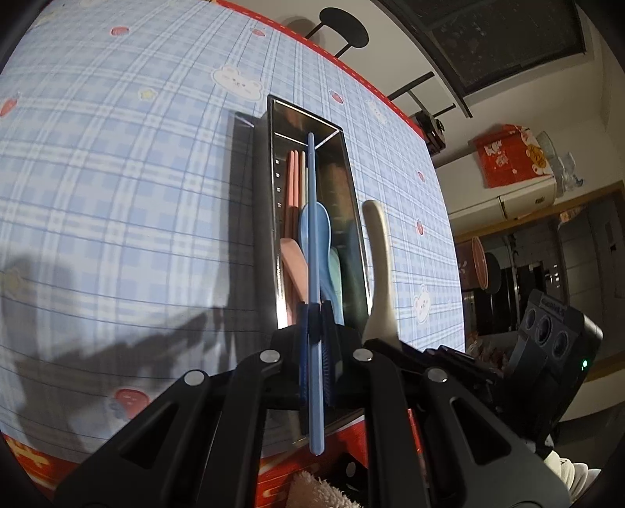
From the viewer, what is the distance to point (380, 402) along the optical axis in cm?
5.6

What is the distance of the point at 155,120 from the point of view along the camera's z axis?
0.148 meters

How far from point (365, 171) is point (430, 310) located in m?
0.250

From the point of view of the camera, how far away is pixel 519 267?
2475 millimetres

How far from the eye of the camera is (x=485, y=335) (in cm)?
258.7

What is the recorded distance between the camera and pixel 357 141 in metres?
0.338

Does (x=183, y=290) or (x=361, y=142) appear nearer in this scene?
(x=183, y=290)

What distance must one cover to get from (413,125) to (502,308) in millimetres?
3242

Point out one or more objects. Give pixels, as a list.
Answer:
- thin blue chopstick (311, 218)

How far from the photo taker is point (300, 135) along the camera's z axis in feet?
0.793

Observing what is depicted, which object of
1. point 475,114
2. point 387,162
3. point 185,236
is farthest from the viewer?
point 475,114

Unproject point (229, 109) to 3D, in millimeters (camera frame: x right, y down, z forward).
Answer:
(-83, -142, 201)

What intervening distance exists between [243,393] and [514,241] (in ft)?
12.927

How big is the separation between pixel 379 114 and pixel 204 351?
0.515 metres

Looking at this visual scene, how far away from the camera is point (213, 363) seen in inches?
5.67

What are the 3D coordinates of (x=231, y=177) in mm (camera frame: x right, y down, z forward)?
(-68, -61, 188)

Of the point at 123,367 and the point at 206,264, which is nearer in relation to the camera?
the point at 123,367

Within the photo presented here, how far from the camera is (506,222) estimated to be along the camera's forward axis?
5.164ft
